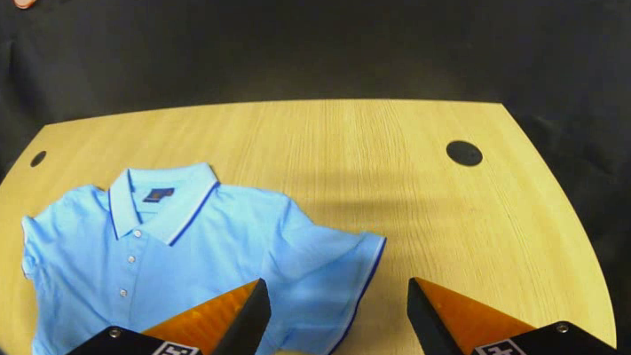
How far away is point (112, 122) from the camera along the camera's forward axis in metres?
0.460

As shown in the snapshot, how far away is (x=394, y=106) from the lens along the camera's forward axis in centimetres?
43.3

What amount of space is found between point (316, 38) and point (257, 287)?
0.355m

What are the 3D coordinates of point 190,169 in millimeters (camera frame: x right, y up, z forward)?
(-163, 9, 345)

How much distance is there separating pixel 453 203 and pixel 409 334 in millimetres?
172

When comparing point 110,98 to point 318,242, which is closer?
point 318,242

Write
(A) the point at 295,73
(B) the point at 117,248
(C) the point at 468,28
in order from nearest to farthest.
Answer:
(B) the point at 117,248 → (C) the point at 468,28 → (A) the point at 295,73

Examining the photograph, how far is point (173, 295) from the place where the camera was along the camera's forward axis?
23.0 cm

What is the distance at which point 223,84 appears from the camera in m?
0.428

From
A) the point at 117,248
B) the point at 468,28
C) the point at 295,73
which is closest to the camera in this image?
the point at 117,248

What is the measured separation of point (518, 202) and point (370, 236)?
7.85 inches

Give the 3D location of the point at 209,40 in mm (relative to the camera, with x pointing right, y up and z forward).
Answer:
(-159, 223, 350)

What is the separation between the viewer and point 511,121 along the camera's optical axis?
1.303 feet

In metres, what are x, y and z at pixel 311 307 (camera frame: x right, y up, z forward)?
(-0.005, -0.127, 0.222)

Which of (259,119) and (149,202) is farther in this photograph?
(259,119)

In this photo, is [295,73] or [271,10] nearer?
[271,10]

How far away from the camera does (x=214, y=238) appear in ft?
0.920

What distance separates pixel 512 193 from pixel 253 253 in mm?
316

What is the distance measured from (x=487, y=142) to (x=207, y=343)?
0.426 metres

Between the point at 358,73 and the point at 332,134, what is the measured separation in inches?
4.68

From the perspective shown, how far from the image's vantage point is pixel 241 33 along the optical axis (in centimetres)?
34.2

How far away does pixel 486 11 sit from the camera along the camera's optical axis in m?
0.272

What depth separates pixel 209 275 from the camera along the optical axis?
0.813 ft
